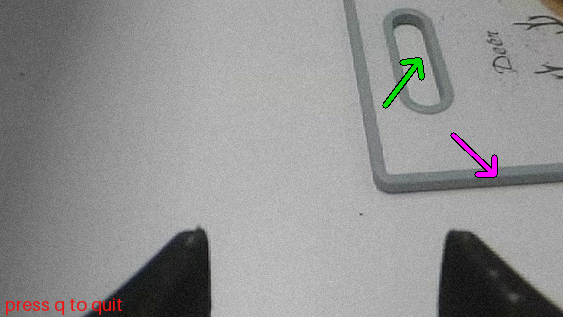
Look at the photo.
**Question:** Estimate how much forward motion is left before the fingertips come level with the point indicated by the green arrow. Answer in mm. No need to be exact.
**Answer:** 348

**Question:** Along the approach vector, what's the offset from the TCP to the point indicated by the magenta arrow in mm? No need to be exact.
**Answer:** 254

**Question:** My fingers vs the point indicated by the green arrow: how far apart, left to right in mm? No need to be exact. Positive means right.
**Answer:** +78

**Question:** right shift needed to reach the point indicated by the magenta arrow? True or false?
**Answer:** true

